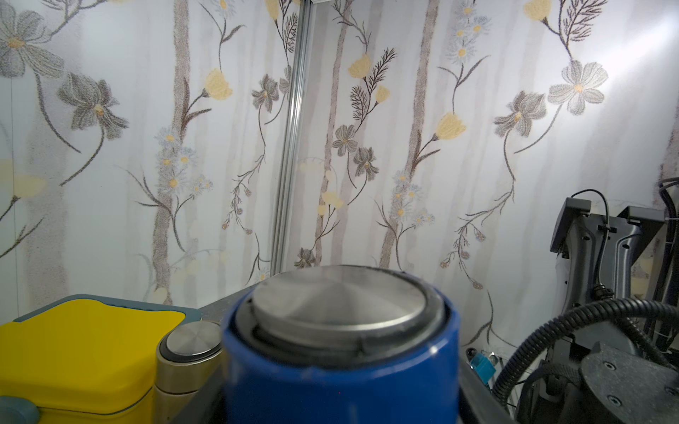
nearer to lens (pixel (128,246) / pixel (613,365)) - pixel (613,365)
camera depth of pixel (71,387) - 24.2 centimeters
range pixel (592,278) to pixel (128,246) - 79.1 centimeters
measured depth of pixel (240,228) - 78.0 centimeters
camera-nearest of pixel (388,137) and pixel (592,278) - pixel (592,278)
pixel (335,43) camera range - 82.2 centimeters
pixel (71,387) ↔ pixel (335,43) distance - 94.9 centimeters
